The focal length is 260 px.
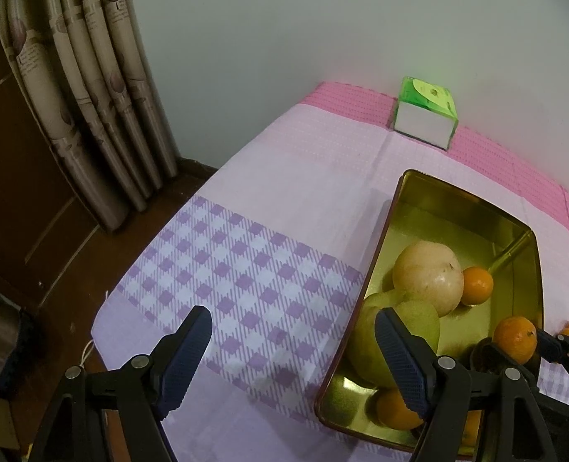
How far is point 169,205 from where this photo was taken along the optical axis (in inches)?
39.63

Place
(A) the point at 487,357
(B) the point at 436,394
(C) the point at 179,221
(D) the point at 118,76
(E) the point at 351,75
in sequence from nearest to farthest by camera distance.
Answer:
(B) the point at 436,394 < (A) the point at 487,357 < (C) the point at 179,221 < (E) the point at 351,75 < (D) the point at 118,76

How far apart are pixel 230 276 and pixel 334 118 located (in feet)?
0.971

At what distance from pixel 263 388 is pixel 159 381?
0.132 metres

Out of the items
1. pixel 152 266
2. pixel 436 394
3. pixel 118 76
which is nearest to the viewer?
pixel 436 394

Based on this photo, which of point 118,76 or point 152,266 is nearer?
point 152,266

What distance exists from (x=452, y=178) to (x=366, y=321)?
0.269m

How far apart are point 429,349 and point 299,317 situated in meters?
0.136

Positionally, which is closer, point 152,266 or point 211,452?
point 211,452

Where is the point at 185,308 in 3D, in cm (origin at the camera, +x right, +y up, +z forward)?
(-8.8, -6.8, 20.8)

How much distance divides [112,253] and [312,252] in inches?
38.92

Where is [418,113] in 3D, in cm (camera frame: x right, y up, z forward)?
(19.5, 17.6, 31.3)

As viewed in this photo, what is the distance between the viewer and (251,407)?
159 mm

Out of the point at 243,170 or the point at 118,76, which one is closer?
the point at 243,170

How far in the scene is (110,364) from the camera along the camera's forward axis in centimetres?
17.3

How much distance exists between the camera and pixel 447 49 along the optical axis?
11.62 inches

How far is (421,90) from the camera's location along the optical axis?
0.326 m

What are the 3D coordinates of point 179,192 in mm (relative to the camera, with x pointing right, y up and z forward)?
(-456, 168, 1042)

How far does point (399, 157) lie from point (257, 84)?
0.442 m

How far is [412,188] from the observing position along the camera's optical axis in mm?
246

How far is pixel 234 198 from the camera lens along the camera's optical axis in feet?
0.917

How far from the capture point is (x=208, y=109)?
2.413 feet

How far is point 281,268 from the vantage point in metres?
0.228
